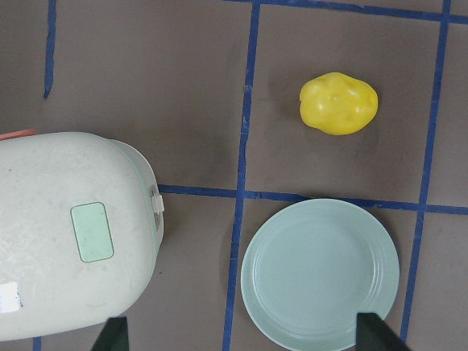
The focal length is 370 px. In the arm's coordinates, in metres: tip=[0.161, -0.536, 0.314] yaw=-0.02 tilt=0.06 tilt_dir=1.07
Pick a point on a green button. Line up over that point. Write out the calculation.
Green button: at (89, 216)
Where the gripper would land: (215, 222)
Gap right in the image ≈ -0.103 m
Gap up in the image ≈ 0.034 m
Image right, in the arm's axes = (cos(yaw), sin(yaw)) = (cos(-0.02), sin(-0.02)) = (1.000, -0.020)
Image up, in the arm's axes = (-sin(yaw), cos(yaw)) = (0.020, 1.000)
Move = gap right × image right + gap up × image up = -0.103 × (1.000, -0.020) + 0.034 × (0.020, 1.000) = (-0.102, 0.036) m
New position = tip + move = (0.161, -0.536) + (-0.102, 0.036) = (0.059, -0.500) m
Length of the move = √((-0.102)² + 0.036²) = 0.108 m
Lined up to begin with (within 0.02 m)? 0.108 ≥ 0.02, so no
